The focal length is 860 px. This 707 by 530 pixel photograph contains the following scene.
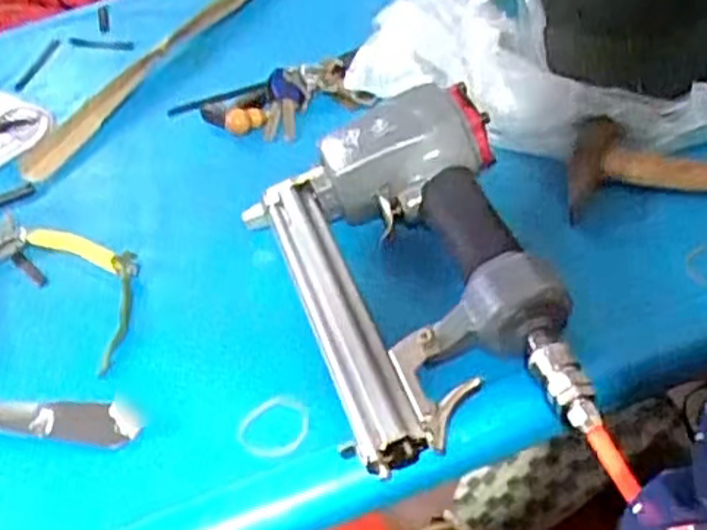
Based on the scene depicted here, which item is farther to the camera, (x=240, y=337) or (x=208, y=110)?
(x=208, y=110)

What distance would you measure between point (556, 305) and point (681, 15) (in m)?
0.245

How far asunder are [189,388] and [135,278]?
0.336 ft

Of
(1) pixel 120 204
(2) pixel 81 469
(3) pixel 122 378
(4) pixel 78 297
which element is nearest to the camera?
(2) pixel 81 469

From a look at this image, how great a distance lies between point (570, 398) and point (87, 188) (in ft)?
1.332

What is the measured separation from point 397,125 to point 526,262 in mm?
136

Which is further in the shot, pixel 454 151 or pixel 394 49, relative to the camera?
pixel 394 49

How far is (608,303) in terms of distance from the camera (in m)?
0.509

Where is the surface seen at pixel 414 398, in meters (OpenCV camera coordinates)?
(0.032, 0.071, 0.452)

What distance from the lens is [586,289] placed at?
515mm

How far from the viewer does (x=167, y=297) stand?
1.869ft

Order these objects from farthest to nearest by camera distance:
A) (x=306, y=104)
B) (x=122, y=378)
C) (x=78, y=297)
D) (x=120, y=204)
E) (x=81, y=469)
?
(x=306, y=104), (x=120, y=204), (x=78, y=297), (x=122, y=378), (x=81, y=469)

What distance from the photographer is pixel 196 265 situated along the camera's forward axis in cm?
58.5

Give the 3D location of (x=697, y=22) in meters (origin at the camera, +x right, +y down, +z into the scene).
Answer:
(0.230, -0.162, 0.577)

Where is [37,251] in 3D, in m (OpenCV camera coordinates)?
(-0.225, -0.010, 0.610)

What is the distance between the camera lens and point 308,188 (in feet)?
1.889

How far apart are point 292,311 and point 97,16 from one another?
433 mm

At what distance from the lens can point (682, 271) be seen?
20.34 inches

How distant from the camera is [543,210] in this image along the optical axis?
1.834 feet

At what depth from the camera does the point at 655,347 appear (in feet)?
1.629

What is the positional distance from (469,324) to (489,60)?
0.242m

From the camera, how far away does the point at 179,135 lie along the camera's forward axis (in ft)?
2.244
